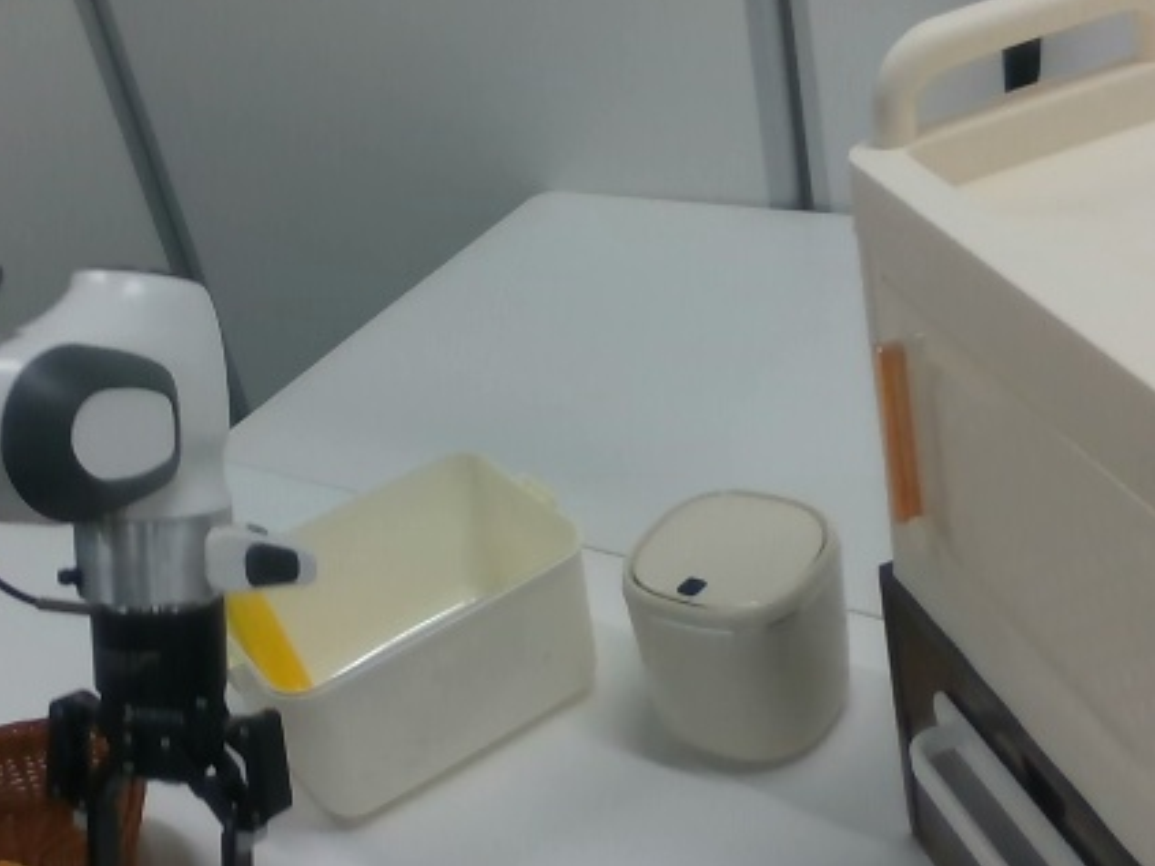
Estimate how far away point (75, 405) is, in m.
0.80
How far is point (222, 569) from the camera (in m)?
0.91
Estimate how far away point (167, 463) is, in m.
0.86
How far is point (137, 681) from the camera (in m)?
0.91
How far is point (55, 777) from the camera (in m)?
0.97
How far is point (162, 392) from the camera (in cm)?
85.3
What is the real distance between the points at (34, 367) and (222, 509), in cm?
15.3
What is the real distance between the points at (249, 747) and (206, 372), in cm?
20.6
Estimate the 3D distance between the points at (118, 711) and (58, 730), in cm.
4.5
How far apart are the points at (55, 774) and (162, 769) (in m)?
0.07
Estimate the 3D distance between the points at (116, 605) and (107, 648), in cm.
2.4
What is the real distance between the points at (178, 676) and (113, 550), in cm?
7.9
